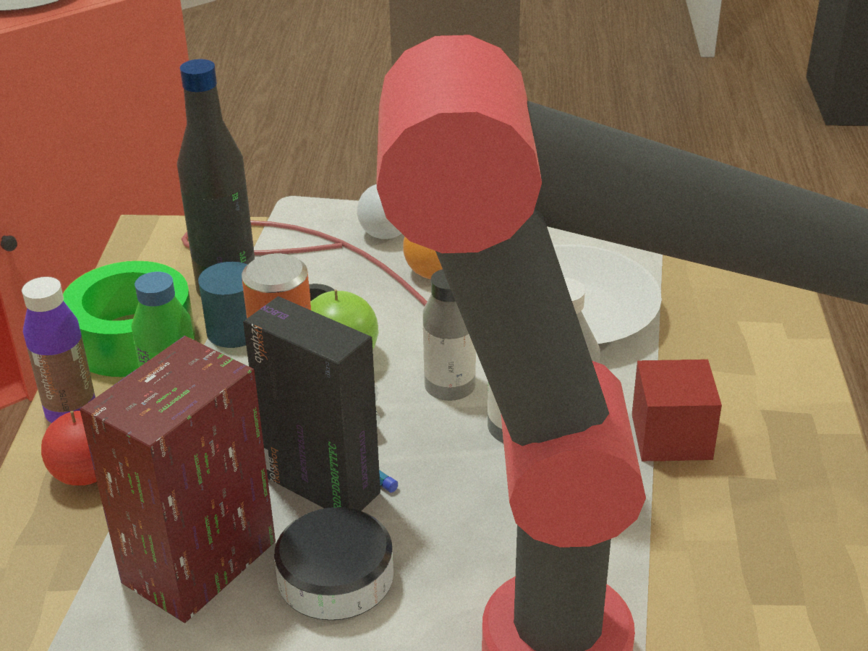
How much farther from the camera is the point at <354, 16> than the bottle at <211, 176>?
[A] 522.1 cm
[B] 264.1 cm
[B] 264.1 cm

farther from camera: the cube at <675, 410> or the box at <181, 474>?
[A] the cube
[B] the box
[A] the cube

Could you figure out which of the point at <28, 589> and the point at <398, 377> is farther away?
[A] the point at <398, 377>
[B] the point at <28, 589>
[A] the point at <398, 377>

how far away is the point at <345, 500> from the camera in this shot
[A] 96.7 cm
[B] 157.9 cm
[A] 96.7 cm

Distance from camera to the point at <354, 546>: does it exceed 42 cm?
[A] Yes
[B] No
[A] Yes

What's the camera's distance to the point at <82, 455>?
[A] 98.3 cm
[B] 64.0 cm
[A] 98.3 cm

How far is the box at <181, 474> located from the point at <28, 589>?
[A] 18.6 cm
[B] 8.9 cm
[A] 18.6 cm

